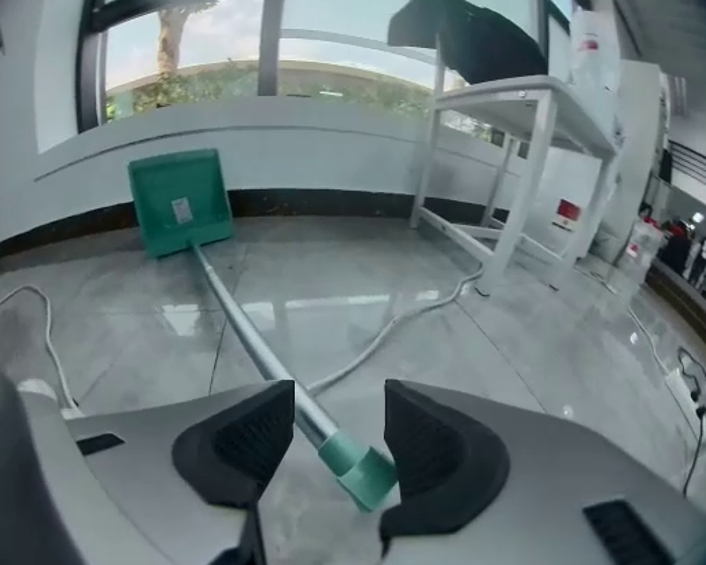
How far into the scene is the white-framed bench at pixel (503,165), counting from the camera?
66.6 centimetres
Tell me how far into the scene the spot at (391,307) sits, measured from the camera.
35.9 centimetres
What is the Euclidean distance between the spot at (221,128) and the spot at (313,261)?
53.3 centimetres
